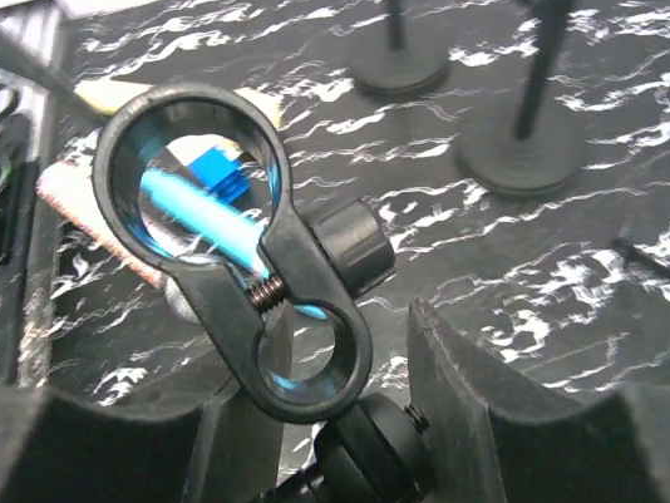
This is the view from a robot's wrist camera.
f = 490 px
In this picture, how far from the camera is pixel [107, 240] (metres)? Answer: 0.425 m
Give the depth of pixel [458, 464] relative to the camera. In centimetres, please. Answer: 7.1 cm
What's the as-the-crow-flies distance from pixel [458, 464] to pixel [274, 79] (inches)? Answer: 20.1 in
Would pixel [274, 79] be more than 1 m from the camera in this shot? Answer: No
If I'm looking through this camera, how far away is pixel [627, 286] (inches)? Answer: 14.3 in
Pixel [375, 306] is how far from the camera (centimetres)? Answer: 38.9 cm
